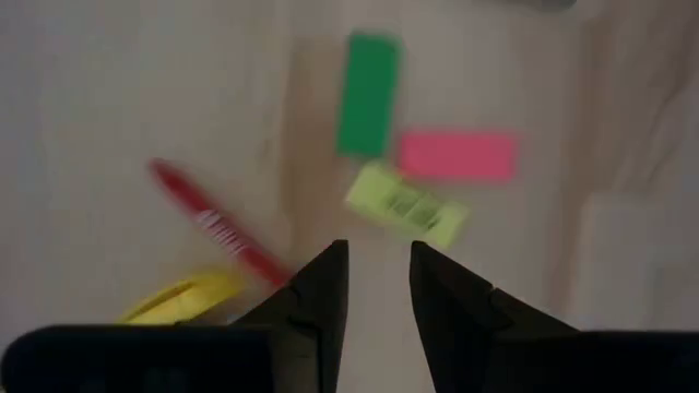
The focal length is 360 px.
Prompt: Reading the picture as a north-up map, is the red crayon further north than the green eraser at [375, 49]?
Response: no

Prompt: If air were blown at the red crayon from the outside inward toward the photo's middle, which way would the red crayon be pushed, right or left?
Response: right

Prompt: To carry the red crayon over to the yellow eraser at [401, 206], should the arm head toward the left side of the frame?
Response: no

